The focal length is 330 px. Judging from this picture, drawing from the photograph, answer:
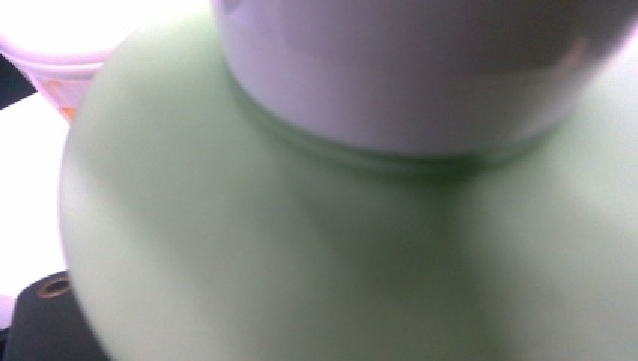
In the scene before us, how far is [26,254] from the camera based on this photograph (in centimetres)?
22.3

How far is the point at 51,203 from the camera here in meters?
0.245

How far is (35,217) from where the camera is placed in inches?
9.42

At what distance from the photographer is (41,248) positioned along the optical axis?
22.6 centimetres

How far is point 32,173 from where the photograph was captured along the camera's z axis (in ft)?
0.854
